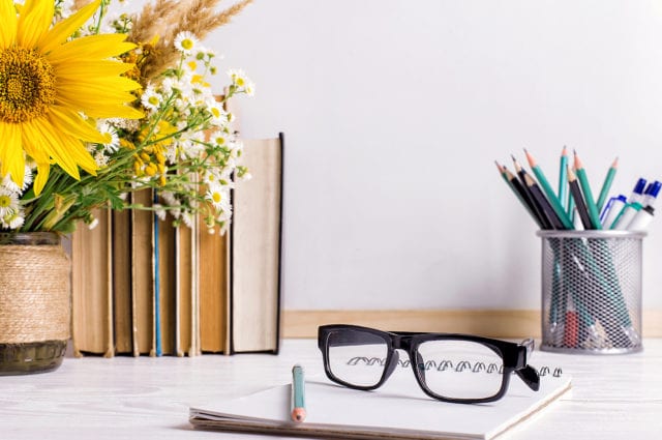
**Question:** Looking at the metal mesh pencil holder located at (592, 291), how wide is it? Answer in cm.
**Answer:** Around 7.8 cm across.

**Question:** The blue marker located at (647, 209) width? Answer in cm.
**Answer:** 1.0 cm or so.

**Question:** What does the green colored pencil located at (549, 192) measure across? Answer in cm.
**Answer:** About 0.7 cm.

